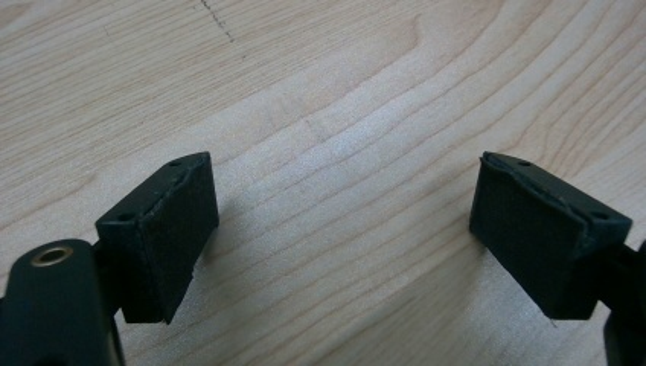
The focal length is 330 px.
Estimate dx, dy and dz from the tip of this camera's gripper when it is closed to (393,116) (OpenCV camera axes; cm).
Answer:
(1.7, -3.2, 0.9)

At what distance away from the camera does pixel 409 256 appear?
103 mm

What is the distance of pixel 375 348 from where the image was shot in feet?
0.303

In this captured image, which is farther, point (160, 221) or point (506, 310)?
point (506, 310)

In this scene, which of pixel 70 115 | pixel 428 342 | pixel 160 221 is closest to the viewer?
pixel 160 221

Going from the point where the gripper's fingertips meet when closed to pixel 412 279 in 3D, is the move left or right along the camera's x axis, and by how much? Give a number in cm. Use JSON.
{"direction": "right", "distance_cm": 1.7}

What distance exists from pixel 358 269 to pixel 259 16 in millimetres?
113

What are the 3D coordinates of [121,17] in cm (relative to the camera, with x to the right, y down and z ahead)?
(-8.6, -7.0, 13.9)

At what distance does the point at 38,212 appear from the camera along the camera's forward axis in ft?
0.344

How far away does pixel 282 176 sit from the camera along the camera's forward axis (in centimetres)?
11.2

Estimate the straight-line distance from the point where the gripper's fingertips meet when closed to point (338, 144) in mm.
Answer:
22

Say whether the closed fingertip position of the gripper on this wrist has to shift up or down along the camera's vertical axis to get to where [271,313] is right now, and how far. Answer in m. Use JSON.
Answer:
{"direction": "down", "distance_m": 0.030}

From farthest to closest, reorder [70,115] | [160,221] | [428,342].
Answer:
[70,115], [428,342], [160,221]

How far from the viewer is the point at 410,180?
11.3cm

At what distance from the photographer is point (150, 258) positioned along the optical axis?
2.54 inches

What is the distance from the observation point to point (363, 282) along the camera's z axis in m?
0.099

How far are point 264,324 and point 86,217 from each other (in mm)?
67

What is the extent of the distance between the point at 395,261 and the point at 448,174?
0.036m

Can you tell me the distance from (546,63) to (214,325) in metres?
0.156

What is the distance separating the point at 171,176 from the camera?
0.257ft

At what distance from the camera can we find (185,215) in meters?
0.077

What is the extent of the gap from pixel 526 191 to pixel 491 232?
0.057ft

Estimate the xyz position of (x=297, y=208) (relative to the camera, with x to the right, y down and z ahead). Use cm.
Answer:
(-0.8, 0.8, 10.8)

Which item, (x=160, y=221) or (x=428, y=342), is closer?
(x=160, y=221)

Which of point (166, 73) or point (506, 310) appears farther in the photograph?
point (166, 73)

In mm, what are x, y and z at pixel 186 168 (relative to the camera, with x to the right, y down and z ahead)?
(-34, -4, 81)

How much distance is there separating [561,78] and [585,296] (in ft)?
0.329
